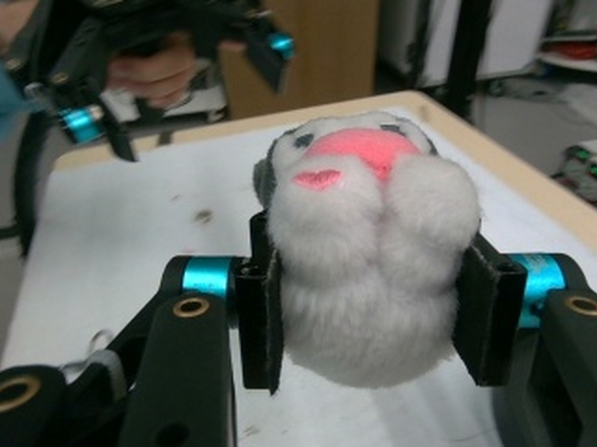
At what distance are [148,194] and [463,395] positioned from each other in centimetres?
38.4

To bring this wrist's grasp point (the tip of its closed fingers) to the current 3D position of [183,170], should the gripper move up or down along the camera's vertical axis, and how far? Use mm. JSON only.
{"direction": "up", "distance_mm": 73}

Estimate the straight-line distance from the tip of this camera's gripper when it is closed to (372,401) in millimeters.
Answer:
199

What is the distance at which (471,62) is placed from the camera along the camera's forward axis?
1280 millimetres

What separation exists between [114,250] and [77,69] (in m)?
0.244

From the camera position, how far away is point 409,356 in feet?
0.268

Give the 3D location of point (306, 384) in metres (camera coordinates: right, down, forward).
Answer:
(0.006, 0.113, 0.284)

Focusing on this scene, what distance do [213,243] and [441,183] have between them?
0.347 metres

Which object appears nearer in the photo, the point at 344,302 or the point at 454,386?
the point at 344,302

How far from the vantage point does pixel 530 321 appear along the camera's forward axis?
0.248ft

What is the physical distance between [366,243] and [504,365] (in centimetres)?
3.6

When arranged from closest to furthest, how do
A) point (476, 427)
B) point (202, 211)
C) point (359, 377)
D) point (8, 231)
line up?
point (359, 377)
point (476, 427)
point (202, 211)
point (8, 231)

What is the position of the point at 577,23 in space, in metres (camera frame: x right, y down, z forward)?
(1.741, -1.253, 2.420)

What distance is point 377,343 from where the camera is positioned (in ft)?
0.260

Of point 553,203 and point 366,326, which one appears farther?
point 553,203

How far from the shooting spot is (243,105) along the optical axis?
1.957m

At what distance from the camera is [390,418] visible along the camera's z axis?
0.261 metres

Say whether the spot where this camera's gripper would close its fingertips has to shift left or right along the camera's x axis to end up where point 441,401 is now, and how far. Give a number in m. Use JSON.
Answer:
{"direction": "right", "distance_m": 0.082}

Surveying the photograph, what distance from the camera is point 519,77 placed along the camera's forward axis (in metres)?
2.372

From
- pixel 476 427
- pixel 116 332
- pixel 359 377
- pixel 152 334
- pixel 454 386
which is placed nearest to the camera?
pixel 152 334

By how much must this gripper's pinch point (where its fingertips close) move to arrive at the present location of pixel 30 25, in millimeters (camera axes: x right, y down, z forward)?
(-148, -105, 96)

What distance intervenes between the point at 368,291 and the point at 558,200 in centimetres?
48.1

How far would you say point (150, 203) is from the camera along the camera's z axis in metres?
0.464

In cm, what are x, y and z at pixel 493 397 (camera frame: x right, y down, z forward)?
(12.8, 11.5, 25.9)

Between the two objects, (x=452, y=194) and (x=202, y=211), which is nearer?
(x=452, y=194)

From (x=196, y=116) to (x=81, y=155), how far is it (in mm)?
1486

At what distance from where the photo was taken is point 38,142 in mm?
350
